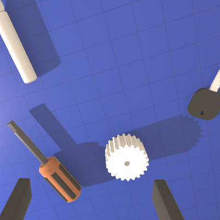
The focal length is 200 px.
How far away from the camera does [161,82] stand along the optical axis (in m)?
0.18

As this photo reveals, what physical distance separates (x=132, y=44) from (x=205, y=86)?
0.252 feet

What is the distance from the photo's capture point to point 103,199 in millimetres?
227

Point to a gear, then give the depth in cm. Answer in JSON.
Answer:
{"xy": [125, 152], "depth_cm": 17.9}

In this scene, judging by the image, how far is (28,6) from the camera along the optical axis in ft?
0.48

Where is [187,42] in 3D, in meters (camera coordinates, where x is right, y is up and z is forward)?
(0.064, 0.056, 0.167)

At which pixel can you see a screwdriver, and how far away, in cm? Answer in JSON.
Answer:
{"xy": [51, 169], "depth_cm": 18.3}

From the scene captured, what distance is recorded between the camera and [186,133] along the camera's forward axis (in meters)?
0.20

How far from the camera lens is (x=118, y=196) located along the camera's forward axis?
22.6 cm

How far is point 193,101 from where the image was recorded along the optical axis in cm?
18.4

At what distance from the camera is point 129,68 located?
171 mm

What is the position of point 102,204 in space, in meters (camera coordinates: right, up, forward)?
(-0.009, -0.109, 0.230)

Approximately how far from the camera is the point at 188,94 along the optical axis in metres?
0.18

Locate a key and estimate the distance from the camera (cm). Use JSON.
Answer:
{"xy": [208, 99], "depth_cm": 18.4}
